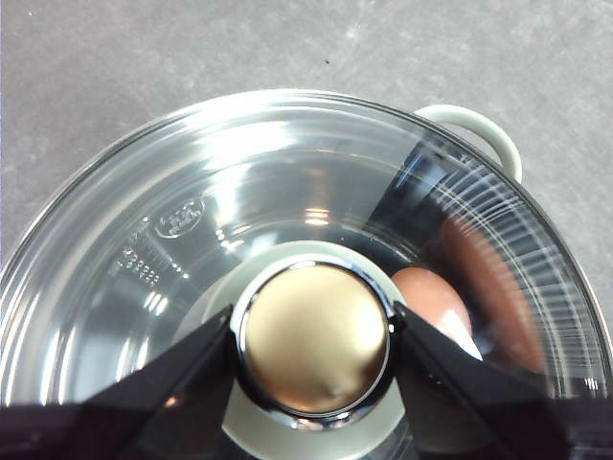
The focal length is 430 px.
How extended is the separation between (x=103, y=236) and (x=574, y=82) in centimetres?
40.8

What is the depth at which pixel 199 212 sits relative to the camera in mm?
218

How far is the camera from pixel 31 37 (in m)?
0.393

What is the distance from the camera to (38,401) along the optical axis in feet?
0.568

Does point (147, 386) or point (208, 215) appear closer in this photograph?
point (147, 386)

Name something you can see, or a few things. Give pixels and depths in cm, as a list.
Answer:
- egg (433, 299): 24.1 cm
- lid (191, 219): 21.8 cm

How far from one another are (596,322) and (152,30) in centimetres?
40.7

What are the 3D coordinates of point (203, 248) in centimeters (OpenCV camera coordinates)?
(-5.8, 1.0, 23.0)

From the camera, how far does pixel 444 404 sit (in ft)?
0.282

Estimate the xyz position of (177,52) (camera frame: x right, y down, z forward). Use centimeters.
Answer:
(-12.1, -15.9, 39.0)

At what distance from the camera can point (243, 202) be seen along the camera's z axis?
8.94 inches

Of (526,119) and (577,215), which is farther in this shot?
(526,119)

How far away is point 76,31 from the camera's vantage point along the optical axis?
396 mm

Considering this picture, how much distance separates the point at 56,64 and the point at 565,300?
424mm

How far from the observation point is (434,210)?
224 millimetres

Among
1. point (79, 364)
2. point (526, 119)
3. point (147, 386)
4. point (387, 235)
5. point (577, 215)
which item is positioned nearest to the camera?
point (147, 386)

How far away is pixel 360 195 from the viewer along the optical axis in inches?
9.16

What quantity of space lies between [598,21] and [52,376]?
0.527 m
